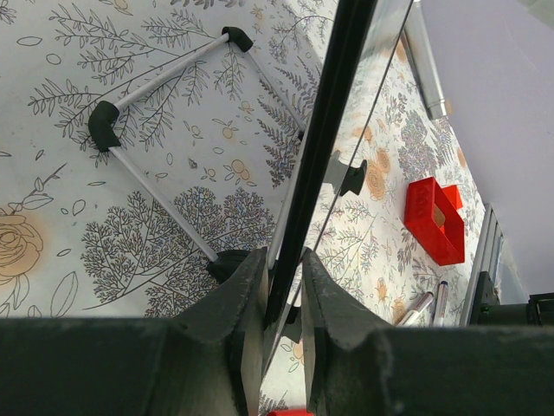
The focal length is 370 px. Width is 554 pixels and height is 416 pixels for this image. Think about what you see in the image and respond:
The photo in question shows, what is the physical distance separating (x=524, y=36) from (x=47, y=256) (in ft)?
2.38

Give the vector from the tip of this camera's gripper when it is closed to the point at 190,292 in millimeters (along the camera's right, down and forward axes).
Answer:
(-50, 26, 57)

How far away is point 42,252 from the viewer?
0.525ft

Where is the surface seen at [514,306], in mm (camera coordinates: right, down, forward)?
(334, 138, 507)

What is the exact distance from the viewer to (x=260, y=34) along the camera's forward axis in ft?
1.03

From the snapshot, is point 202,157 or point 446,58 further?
point 446,58

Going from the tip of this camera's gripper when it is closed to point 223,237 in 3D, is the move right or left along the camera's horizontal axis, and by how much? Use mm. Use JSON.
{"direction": "left", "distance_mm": 35}

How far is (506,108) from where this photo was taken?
653mm

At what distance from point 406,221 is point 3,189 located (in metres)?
0.38

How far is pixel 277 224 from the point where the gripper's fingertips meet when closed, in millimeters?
112

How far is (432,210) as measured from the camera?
1.354ft

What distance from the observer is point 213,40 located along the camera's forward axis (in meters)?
0.27

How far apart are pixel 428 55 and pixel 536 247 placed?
47.1 cm

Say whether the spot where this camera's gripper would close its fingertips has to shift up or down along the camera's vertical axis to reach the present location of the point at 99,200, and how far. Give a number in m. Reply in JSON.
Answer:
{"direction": "up", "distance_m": 0.024}

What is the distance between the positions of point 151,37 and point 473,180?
2.157ft

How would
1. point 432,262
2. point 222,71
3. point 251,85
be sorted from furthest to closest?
1. point 432,262
2. point 251,85
3. point 222,71

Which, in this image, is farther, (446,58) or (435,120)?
(446,58)

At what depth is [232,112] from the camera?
0.27 metres

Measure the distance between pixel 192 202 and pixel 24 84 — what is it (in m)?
0.10

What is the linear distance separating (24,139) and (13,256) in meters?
0.05

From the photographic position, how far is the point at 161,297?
19.3cm

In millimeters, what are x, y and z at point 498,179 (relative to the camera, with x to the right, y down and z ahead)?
(438, -56, 720)

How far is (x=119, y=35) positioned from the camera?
21.4 centimetres

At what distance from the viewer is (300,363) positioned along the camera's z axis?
0.833 ft

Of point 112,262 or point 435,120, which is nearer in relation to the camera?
point 112,262

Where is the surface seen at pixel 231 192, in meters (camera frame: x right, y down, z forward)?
(-0.030, -0.010, 0.246)

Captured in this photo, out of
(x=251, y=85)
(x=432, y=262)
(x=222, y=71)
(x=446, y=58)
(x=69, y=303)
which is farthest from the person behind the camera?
(x=446, y=58)
